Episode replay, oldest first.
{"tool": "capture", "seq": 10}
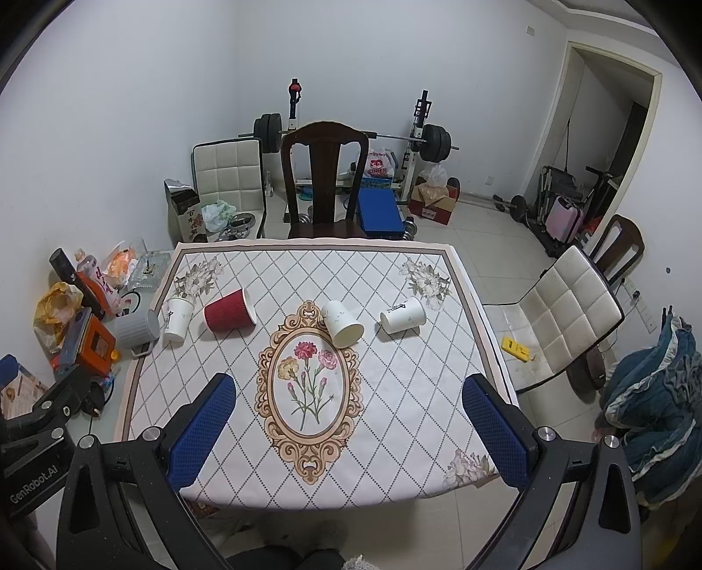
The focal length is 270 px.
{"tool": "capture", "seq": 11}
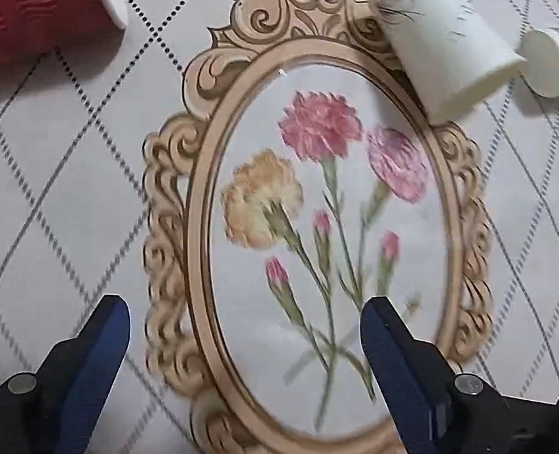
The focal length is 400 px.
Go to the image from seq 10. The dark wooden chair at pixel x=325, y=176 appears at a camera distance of 124 centimetres.
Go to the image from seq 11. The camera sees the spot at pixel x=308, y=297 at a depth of 22 centimetres.
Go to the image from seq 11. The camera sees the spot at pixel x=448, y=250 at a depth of 24 centimetres.
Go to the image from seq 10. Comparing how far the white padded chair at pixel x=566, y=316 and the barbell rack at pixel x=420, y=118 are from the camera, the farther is the barbell rack.
